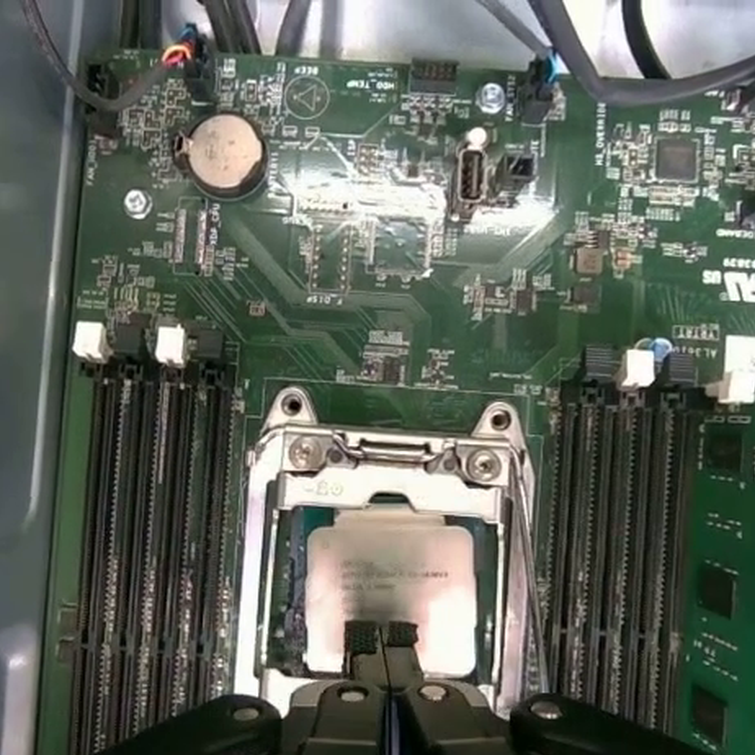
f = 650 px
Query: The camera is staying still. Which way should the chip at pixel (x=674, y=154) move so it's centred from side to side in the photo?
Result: Left.
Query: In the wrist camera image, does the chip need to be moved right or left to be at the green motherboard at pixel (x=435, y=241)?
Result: Left.
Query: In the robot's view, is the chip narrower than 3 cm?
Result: Yes.
